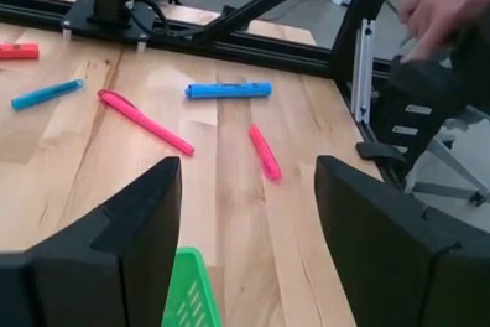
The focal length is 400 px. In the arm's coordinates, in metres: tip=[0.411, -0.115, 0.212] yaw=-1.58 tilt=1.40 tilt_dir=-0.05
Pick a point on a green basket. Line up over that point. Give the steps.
Green basket: pixel (191, 306)
Spot straight below the gripper: below the image
Error right in the image: about 0.014 m
Error up in the image: about 0.075 m
Image right, in the arm's axes = (cos(yaw), sin(yaw)) = (cos(-1.58), sin(-1.58)) = (-0.009, -1.000)
Image up, in the arm's axes = (-sin(yaw), cos(yaw)) = (1.000, -0.009)
Move = error right * image right + error up * image up = 0.014 * (-0.009, -1.000) + 0.075 * (1.000, -0.009) = (0.075, -0.015) m
Goal = tip + move = (0.411, -0.115) + (0.075, -0.015) = (0.486, -0.130) m
Distance to move = sqrt(0.075^2 + (-0.015)^2) = 0.076 m
Lined up to begin with (within 0.02 m)? 0.076 >= 0.02, so no
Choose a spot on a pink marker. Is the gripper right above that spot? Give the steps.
Pink marker: pixel (110, 98)
Spot straight below the gripper: below the image
Error right in the image: about -0.095 m
Error up in the image: about 0.325 m
Image right, in the arm's axes = (cos(yaw), sin(yaw)) = (cos(-1.58), sin(-1.58)) = (-0.009, -1.000)
Image up, in the arm's axes = (-sin(yaw), cos(yaw)) = (1.000, -0.009)
Move = error right * image right + error up * image up = -0.095 * (-0.009, -1.000) + 0.325 * (1.000, -0.009) = (0.326, 0.092) m
Goal = tip + move = (0.411, -0.115) + (0.326, 0.092) = (0.737, -0.023) m
Distance to move = sqrt(0.326^2 + 0.092^2) = 0.339 m
Lined up (within 0.02 m)? 0.339 >= 0.02, so no
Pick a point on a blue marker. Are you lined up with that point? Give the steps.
Blue marker: pixel (249, 89)
Spot straight below the gripper: below the image
Error right in the image: about 0.074 m
Error up in the image: about 0.395 m
Image right, in the arm's axes = (cos(yaw), sin(yaw)) = (cos(-1.58), sin(-1.58)) = (-0.009, -1.000)
Image up, in the arm's axes = (-sin(yaw), cos(yaw)) = (1.000, -0.009)
Move = error right * image right + error up * image up = 0.074 * (-0.009, -1.000) + 0.395 * (1.000, -0.009) = (0.394, -0.078) m
Goal = tip + move = (0.411, -0.115) + (0.394, -0.078) = (0.805, -0.193) m
Distance to move = sqrt(0.394^2 + (-0.078)^2) = 0.402 m
Lined up (within 0.02 m)? 0.402 >= 0.02, so no
